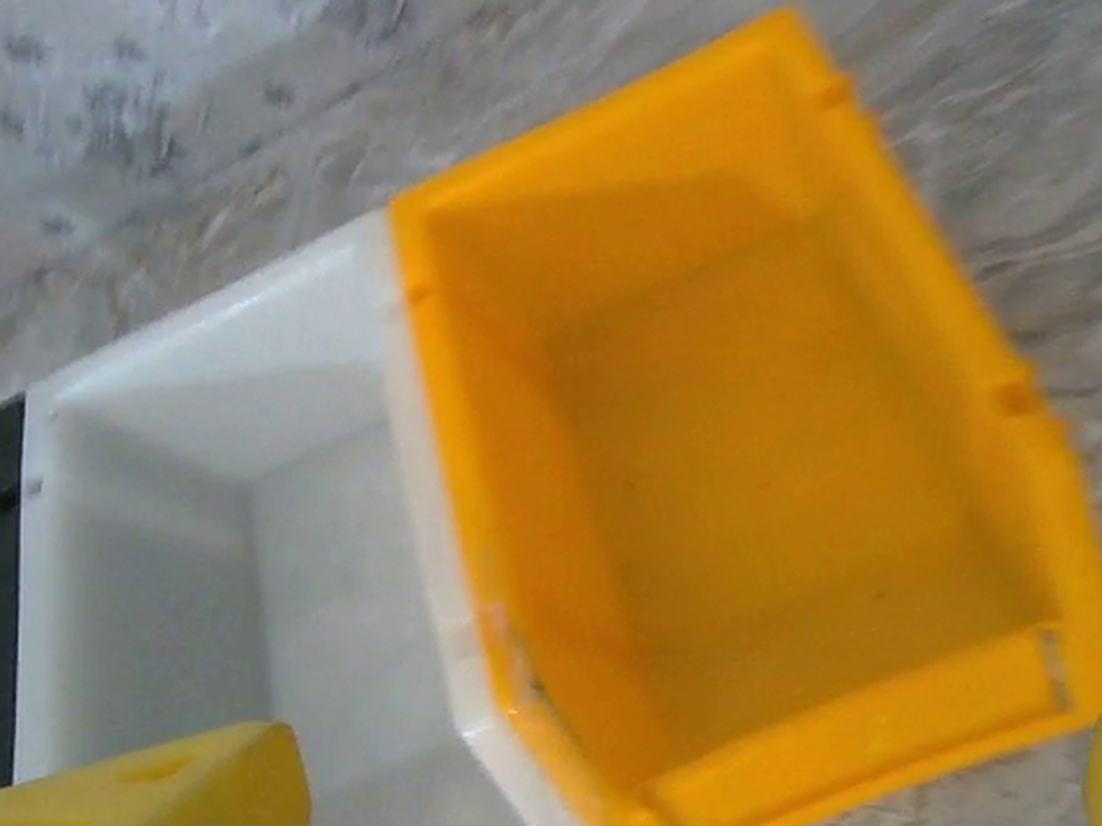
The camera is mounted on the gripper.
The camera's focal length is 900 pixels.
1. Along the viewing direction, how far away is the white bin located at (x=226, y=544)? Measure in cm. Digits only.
30.0
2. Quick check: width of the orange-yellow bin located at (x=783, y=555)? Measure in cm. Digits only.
12.1
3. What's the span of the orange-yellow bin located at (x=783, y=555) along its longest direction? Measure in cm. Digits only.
18.2
